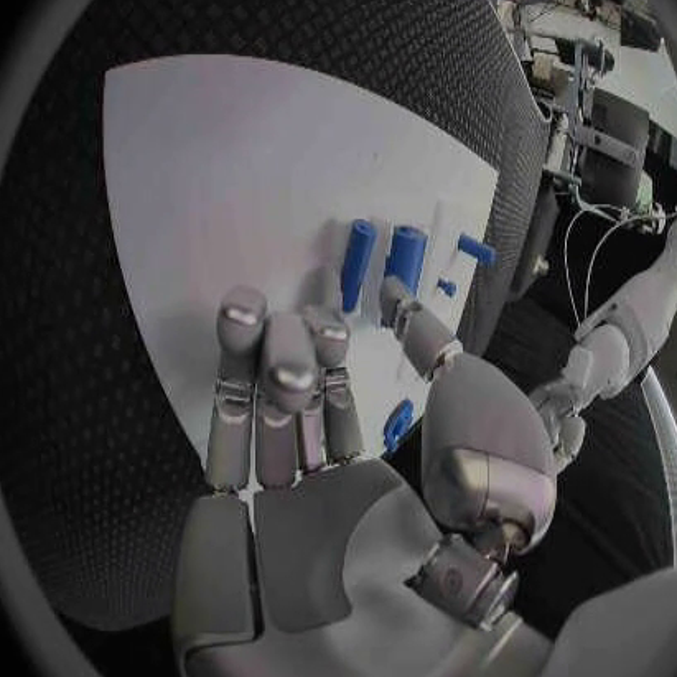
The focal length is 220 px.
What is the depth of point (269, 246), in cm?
10.6
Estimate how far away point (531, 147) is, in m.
0.318
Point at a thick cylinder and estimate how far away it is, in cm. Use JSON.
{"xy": [409, 254], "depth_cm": 13.9}
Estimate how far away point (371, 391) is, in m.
0.240
